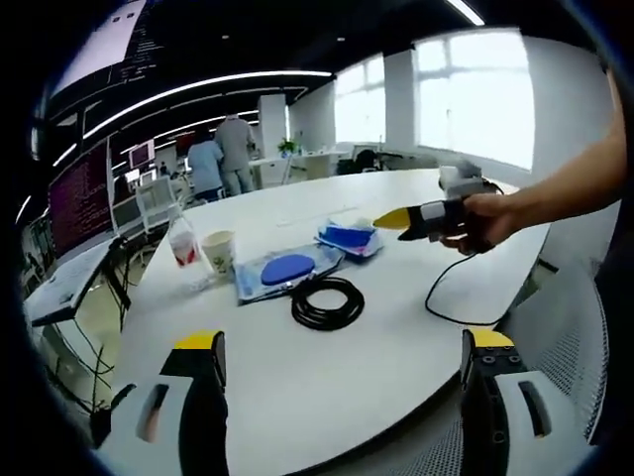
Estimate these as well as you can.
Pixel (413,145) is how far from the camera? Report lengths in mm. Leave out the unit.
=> 2715
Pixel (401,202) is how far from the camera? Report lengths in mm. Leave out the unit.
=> 775
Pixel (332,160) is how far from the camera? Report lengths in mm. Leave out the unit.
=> 3362
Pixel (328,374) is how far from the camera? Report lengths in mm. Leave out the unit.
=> 219
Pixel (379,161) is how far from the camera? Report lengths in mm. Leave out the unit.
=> 2973
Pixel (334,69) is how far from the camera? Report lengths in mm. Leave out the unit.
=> 3427
